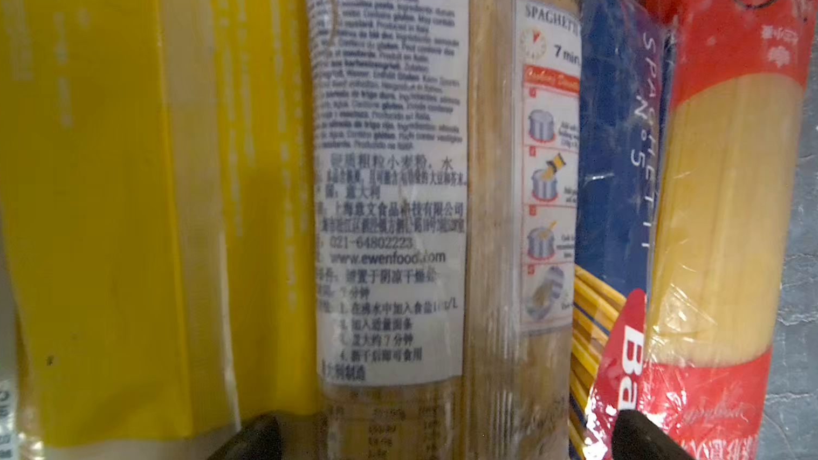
(1) The yellow pack at <89, 178> is the destination. Which way should the blue Barilla pack at <610, 149> be pushed: left or right?
a. left
b. right
Solution: a. left
(2) Is the straight-line distance from the robot's fingertips to the red-ended pack at <728, 178> more than 8.3 cm?
a. No
b. Yes
Solution: b. Yes
(3) gripper needs to back off from the yellow pack at <89, 178> — up or down in the frame?
a. up
b. down
Solution: b. down
(4) Would the fingertips overshoot the blue Barilla pack at <610, 149> if the gripper advanced 3 cm?
a. Yes
b. No
Solution: b. No
(5) For the yellow pack at <89, 178> to reach the red-ended pack at <728, 178>, which depth direction relative to the camera is needed: farther or closer?
a. farther
b. closer
Solution: a. farther
